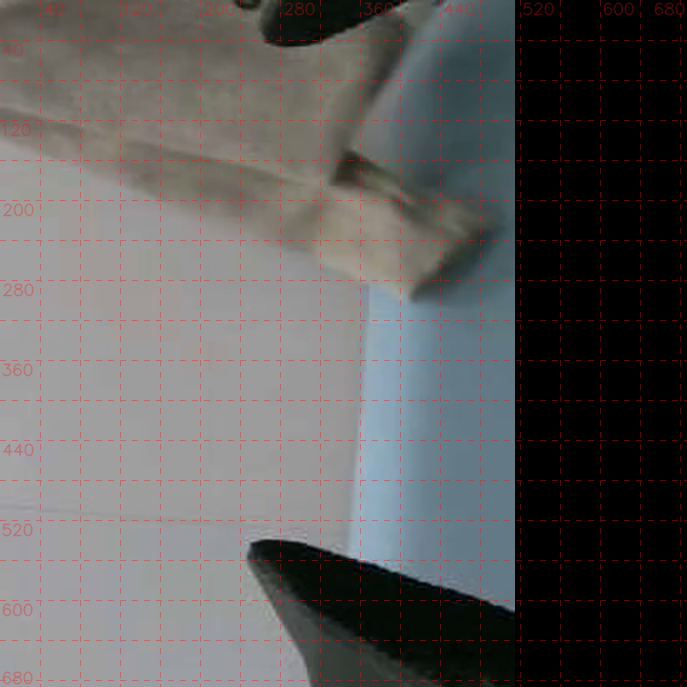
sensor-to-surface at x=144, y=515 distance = 769 mm.
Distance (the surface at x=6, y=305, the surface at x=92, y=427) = 189 mm.
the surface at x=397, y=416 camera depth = 688 mm.
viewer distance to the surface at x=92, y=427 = 801 mm.
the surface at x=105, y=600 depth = 736 mm.
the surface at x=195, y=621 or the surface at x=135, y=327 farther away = The surface at x=135, y=327.
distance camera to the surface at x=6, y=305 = 846 mm.
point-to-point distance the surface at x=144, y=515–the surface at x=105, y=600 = 102 mm.
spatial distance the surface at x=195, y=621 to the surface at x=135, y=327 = 372 mm.
